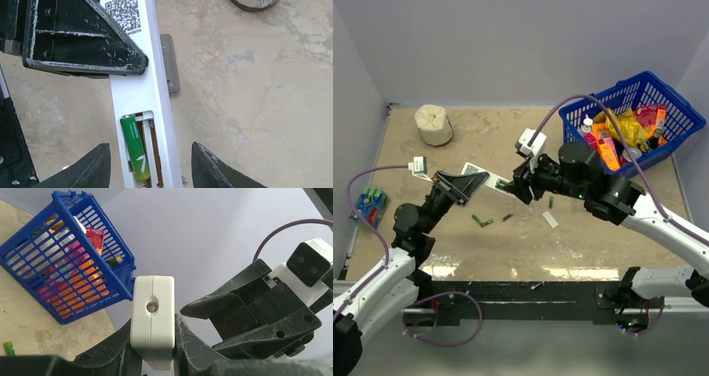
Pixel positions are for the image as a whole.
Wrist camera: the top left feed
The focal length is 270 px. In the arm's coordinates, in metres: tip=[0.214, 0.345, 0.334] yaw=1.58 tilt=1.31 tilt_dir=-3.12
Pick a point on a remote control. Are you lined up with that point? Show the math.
Remote control: pixel (136, 93)
Where the gripper would land if it went straight down: (152, 163)
Offset right in the image ≈ -0.011 m
Offset up in the image ≈ 0.042 m
Image right, in the arm's axes = (cos(yaw), sin(yaw)) = (cos(1.58), sin(1.58)) = (-0.009, 1.000)
Image up, in the arm's axes = (-sin(yaw), cos(yaw)) = (-1.000, -0.009)
Move = offset right * image right + offset up * image up = -0.011 * (-0.009, 1.000) + 0.042 * (-1.000, -0.009) = (-0.042, -0.011) m
Goal = tip + move = (0.214, 0.345) + (-0.042, -0.011) = (0.172, 0.334) m
Distance to move = sqrt((-0.042)^2 + (-0.011)^2) = 0.043 m
Lined up (within 0.02 m)? 0.043 >= 0.02, so no
